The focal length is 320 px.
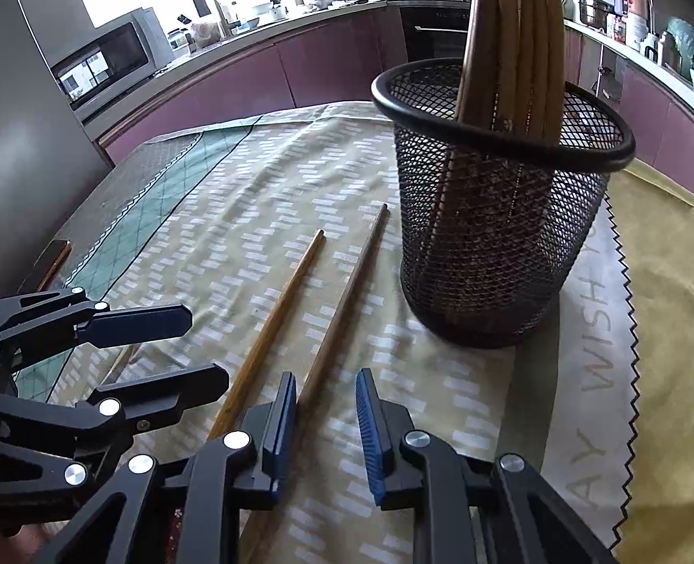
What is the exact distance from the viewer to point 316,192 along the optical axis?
219 mm

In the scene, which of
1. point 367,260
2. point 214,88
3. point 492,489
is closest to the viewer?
point 492,489

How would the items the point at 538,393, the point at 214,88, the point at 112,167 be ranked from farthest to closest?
the point at 214,88 > the point at 112,167 > the point at 538,393

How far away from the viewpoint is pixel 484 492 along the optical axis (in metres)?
0.06

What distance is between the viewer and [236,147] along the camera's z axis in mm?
299

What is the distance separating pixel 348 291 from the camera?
0.521 ft

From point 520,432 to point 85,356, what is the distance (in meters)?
0.27

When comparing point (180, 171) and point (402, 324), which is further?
point (180, 171)

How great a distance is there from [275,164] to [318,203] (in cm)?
7.5

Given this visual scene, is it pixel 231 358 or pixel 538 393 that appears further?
pixel 231 358

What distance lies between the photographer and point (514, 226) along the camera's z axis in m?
0.08

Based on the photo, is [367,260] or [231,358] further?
[367,260]

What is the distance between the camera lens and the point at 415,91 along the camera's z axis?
4.21 inches

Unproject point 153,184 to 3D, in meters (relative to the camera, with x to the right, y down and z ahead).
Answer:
(-0.216, -0.116, 0.299)

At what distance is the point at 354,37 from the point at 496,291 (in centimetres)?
188.9

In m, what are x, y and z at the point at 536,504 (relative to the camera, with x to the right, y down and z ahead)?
(0.047, 0.052, 0.052)

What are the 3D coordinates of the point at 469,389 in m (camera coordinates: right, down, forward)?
(0.052, 0.044, 0.120)

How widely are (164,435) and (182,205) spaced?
0.659ft

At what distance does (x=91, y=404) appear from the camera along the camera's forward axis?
0.250ft

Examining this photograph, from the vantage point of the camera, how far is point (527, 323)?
11.9cm

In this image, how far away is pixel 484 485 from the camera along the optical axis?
6.2 centimetres

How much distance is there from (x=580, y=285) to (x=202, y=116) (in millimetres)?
911

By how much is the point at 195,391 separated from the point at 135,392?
2.4 cm
